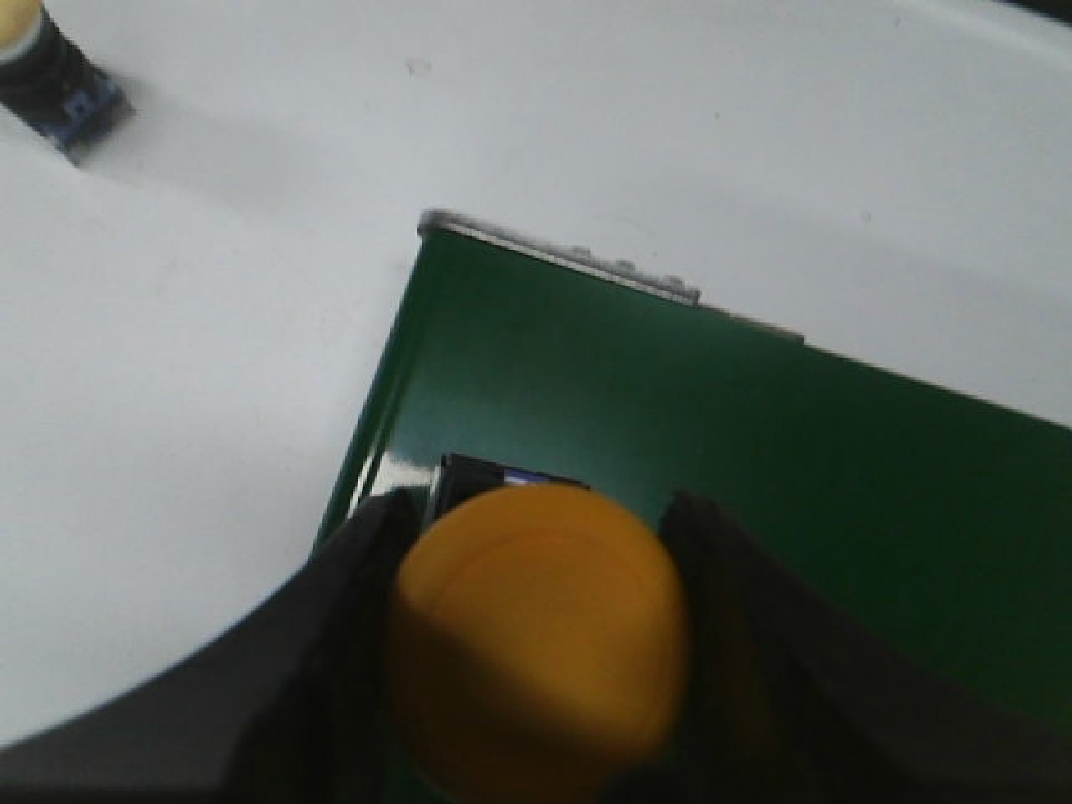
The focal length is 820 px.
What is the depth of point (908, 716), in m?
0.069
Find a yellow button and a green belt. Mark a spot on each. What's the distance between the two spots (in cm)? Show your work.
Yellow button: at (536, 655), depth ≈ 10.2 cm
Green belt: at (754, 471), depth ≈ 22.4 cm
Offset across the image ≈ 5.9 cm
Depth offset = 22.4 - 10.2 = 12.2 cm
Distance = √(offset across the image² + depth offset²) = √(5.9² + 12.2²) = 13.6 cm
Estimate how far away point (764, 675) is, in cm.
8.7
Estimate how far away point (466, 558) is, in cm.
10.6
